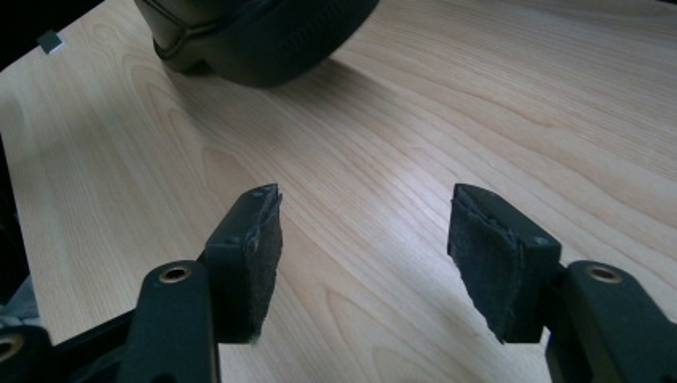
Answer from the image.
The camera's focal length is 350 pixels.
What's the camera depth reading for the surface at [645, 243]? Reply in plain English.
12.8 cm, roughly.

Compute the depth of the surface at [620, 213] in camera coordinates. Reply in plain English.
That's 13.6 cm.

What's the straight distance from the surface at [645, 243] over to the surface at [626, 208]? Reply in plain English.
Best guess: 1.5 cm.

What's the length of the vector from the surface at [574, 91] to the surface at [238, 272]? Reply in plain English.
The distance is about 18.1 cm.

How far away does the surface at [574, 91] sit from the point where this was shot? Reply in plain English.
Close to 16.9 cm.

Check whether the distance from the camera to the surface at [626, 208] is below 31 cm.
yes

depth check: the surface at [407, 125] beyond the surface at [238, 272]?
yes

